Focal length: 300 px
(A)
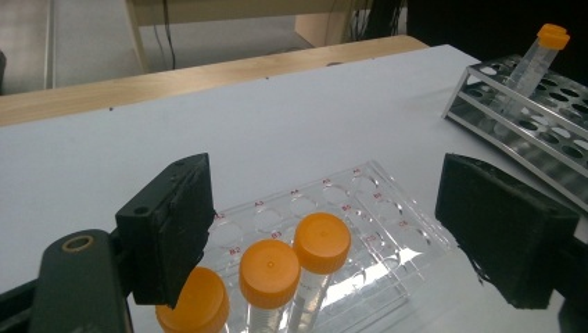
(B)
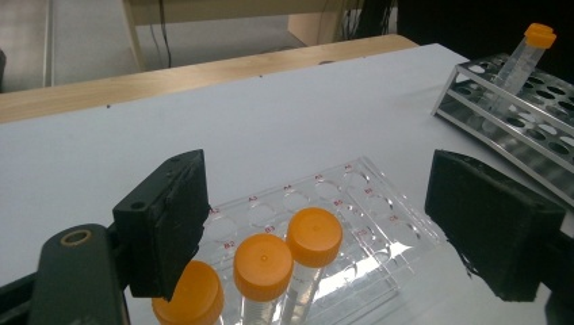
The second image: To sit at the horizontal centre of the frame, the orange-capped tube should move right.
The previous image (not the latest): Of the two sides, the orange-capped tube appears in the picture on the left.
